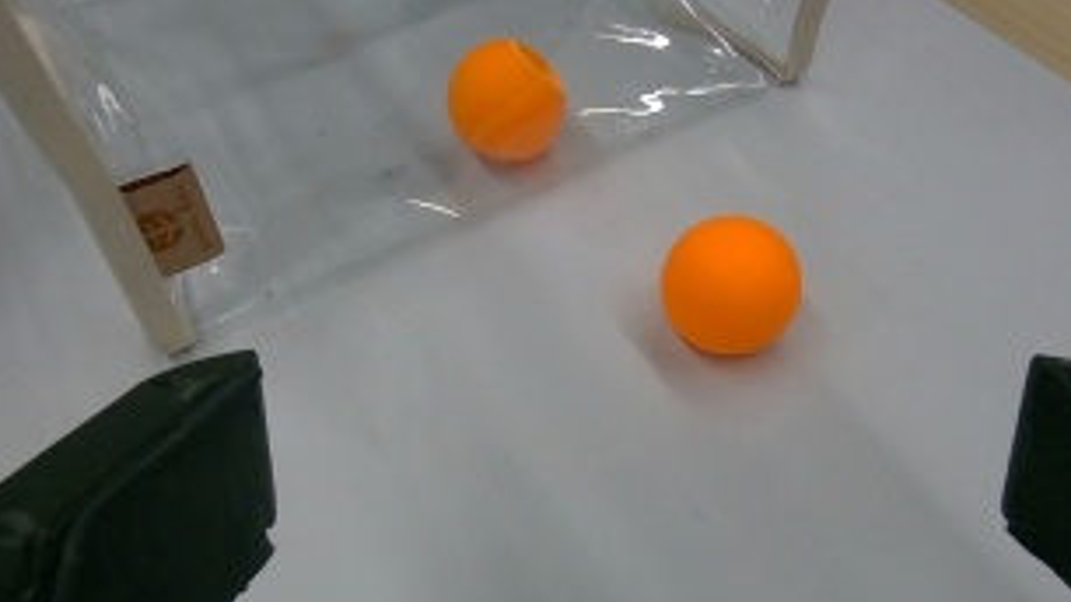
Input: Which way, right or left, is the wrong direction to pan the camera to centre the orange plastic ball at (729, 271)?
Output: Left
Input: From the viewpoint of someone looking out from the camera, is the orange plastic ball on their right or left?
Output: Right
